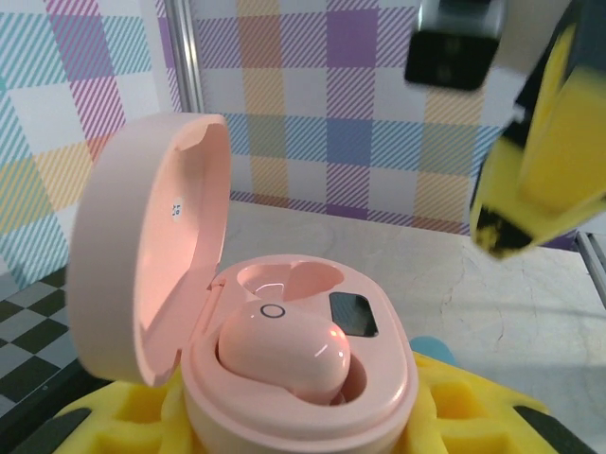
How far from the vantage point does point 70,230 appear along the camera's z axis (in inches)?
23.13

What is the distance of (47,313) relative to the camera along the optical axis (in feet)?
1.327

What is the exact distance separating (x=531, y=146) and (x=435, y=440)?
10.8cm

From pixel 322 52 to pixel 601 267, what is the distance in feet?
1.797

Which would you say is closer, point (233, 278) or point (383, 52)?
point (233, 278)

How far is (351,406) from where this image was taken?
0.051 m

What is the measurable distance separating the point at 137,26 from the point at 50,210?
0.356m

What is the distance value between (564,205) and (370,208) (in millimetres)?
632

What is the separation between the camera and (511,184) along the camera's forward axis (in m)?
0.170

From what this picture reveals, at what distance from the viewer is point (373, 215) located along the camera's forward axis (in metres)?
0.747

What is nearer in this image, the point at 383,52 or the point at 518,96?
the point at 518,96

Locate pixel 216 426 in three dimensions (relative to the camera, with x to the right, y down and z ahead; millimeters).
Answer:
(-11, 27, 50)

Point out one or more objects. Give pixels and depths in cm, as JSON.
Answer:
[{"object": "pink charging case", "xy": [303, 378], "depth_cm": 5.3}]

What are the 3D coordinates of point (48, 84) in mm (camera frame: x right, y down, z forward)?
(-356, -206, 527)

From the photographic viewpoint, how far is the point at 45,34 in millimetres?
514

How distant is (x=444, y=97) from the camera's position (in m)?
0.607

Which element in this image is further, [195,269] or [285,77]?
[285,77]

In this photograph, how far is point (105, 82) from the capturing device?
610 mm
